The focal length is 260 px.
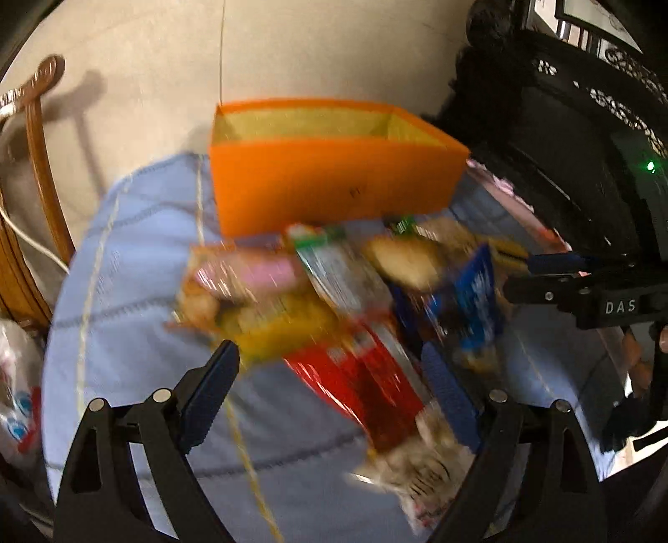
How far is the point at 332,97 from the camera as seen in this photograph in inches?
16.51

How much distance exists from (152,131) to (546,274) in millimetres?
617

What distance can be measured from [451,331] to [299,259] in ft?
0.410

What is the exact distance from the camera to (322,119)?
15.67 inches

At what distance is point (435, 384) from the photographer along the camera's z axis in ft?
0.301

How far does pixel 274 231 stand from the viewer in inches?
11.60

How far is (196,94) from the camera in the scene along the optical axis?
12.82 inches

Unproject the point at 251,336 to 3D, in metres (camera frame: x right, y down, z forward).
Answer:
(-0.054, 0.041, 0.164)

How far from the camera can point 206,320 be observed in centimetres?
19.5

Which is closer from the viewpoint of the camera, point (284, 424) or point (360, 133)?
point (284, 424)

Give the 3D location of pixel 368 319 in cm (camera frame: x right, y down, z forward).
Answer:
(2.6, 3.0, 17.5)

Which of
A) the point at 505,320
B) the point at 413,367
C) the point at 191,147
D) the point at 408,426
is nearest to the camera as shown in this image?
the point at 408,426

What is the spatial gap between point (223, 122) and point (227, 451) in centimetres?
42.0

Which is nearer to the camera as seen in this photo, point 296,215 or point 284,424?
point 284,424

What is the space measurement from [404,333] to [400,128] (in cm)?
40.1

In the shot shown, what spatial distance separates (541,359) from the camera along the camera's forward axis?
22.0 cm

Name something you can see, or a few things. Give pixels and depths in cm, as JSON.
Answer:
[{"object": "pale blue tablecloth", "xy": [138, 301], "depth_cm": 21.0}, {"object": "red packet", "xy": [359, 376], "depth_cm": 15.9}]

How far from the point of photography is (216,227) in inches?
11.47
